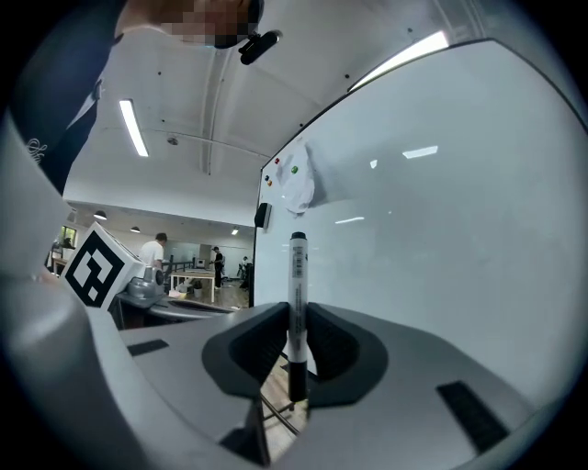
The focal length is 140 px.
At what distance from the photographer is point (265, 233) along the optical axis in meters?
0.617

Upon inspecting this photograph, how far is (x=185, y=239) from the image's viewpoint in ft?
14.404

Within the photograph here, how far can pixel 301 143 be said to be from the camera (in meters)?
0.466

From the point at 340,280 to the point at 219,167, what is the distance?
3.636 metres

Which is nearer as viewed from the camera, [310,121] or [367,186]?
[367,186]

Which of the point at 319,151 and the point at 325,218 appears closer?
the point at 325,218

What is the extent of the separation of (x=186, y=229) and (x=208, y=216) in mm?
2524

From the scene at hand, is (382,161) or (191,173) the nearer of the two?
(382,161)

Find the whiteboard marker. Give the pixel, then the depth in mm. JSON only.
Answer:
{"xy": [297, 295], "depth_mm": 110}

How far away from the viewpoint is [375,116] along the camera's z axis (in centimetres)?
27.6

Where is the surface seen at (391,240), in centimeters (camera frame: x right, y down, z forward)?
(18.1, 1.3, 23.4)

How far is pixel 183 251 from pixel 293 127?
5.555 meters

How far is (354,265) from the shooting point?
28.7cm

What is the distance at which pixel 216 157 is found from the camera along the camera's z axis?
2542 mm

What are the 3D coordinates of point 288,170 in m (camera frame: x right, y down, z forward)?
(-0.033, -0.267, 0.544)

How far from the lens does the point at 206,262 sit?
4843 mm

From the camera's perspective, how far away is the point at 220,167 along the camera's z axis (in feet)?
9.427

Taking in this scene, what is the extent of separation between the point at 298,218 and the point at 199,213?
3383 millimetres
